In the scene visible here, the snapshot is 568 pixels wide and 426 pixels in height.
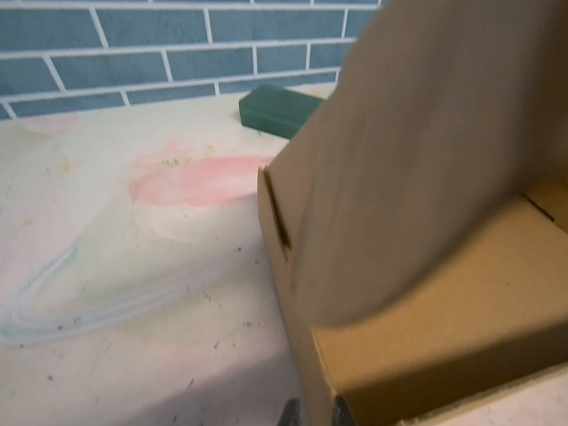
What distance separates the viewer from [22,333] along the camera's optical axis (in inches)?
7.03

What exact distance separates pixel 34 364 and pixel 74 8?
367 mm

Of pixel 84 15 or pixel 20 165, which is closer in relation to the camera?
pixel 20 165

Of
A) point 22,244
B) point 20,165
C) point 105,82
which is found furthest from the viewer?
point 105,82

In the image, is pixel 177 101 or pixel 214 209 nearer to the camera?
pixel 214 209

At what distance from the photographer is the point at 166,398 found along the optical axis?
148 millimetres

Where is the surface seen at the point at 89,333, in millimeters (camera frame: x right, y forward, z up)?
(-118, 177, -70)

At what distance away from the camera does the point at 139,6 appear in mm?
388

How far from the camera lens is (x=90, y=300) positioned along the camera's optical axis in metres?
0.194

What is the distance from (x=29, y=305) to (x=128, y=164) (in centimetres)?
15.4

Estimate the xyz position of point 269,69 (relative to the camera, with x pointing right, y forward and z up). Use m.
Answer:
(-0.020, 0.486, 0.214)

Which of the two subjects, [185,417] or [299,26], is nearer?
[185,417]

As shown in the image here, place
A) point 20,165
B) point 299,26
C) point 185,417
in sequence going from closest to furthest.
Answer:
point 185,417
point 20,165
point 299,26

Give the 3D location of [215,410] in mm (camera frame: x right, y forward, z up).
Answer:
(-36, 142, -99)

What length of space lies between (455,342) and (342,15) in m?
0.491

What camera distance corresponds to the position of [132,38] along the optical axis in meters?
0.402

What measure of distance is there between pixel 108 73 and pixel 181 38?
0.103m

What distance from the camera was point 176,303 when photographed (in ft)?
0.626

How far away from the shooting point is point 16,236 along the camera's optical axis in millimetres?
237

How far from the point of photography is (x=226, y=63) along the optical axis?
45.8 cm

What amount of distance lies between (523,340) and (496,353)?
0.024 meters

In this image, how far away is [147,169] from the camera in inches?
11.95

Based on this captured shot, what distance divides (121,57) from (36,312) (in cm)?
33.2
